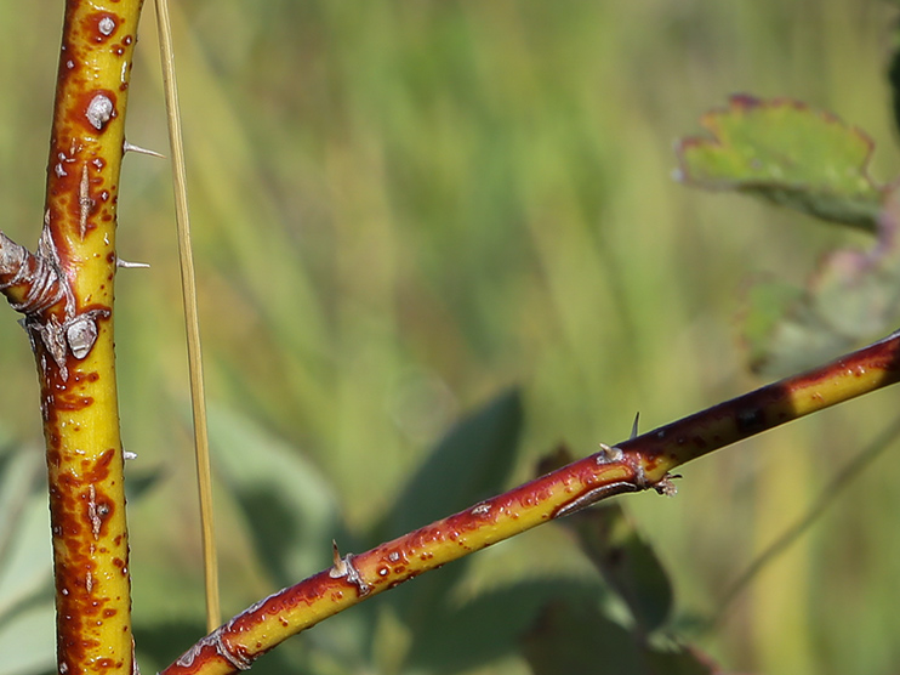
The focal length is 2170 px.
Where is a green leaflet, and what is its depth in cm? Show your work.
Location: (785, 159)
Edge pixels: (688, 137), (878, 188)
Size in pixels = √((878 − 688)² + (188 − 137)²) = 197 px
Actual size ≈ 1.9 cm
Depth = focal length × actual size / size in pixels = 2170 × 1.9 / 197 = 20.9 cm
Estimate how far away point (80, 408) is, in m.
0.20
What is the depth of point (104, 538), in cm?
20.0
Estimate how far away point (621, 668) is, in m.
0.25
